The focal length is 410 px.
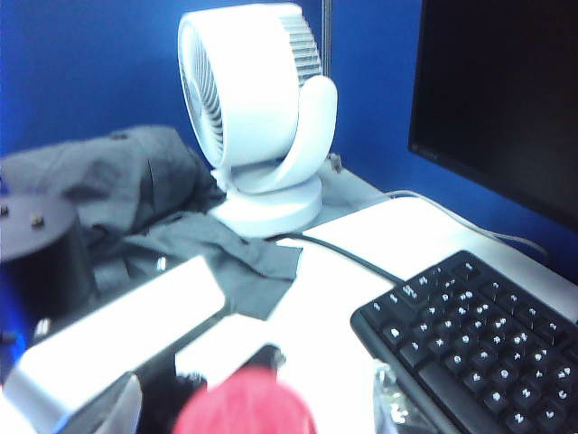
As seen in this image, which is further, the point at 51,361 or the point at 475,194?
the point at 475,194

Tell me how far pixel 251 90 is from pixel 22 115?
32.4 cm

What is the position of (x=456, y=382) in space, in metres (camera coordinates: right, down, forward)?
(0.124, 0.127, 0.314)

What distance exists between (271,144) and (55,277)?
1.185 ft

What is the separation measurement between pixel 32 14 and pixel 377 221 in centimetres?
50.1

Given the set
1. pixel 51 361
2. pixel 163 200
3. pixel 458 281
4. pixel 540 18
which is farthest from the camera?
pixel 163 200

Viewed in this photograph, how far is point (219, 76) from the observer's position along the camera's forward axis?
45.1 centimetres

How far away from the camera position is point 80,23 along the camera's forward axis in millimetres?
532

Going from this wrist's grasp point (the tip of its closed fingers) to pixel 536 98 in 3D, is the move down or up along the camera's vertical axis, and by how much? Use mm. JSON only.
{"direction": "up", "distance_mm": 117}

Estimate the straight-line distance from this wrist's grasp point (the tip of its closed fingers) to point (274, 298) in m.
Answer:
0.328

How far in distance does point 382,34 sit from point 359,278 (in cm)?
36.7

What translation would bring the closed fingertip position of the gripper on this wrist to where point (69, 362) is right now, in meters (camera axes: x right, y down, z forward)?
(-0.056, 0.005, 0.024)

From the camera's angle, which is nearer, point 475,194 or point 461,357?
point 461,357

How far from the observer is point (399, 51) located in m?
0.575

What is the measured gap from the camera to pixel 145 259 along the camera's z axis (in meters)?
0.450

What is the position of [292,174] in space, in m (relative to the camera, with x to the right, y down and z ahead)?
(-0.003, -0.056, 0.550)

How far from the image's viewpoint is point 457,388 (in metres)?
0.311

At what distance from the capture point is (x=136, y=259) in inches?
17.82

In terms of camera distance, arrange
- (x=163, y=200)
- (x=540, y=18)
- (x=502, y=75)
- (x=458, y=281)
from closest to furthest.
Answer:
(x=540, y=18), (x=502, y=75), (x=458, y=281), (x=163, y=200)

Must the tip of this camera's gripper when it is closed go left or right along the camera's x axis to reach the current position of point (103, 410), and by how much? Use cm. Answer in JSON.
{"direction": "left", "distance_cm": 2.9}

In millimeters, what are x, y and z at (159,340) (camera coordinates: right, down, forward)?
(-44, 40, 134)

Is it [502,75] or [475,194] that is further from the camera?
[475,194]

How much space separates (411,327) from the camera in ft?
1.179

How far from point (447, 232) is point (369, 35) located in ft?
1.053

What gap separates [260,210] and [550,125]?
14.55 inches

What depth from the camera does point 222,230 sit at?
46.8 centimetres

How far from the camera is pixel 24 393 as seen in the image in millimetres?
117
